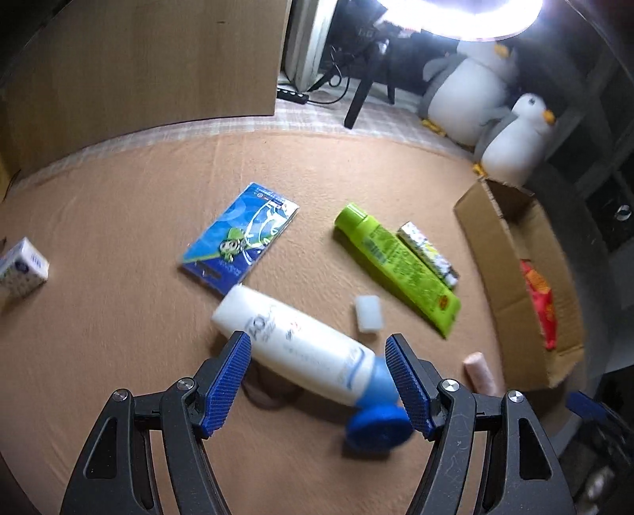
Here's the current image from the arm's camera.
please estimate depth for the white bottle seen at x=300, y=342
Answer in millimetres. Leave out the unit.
154
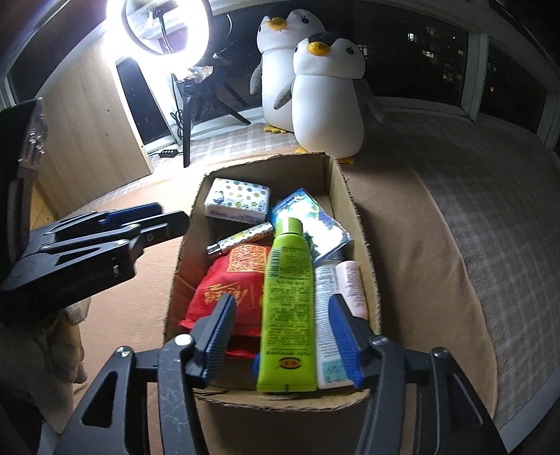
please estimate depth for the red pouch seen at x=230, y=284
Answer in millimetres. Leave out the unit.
183
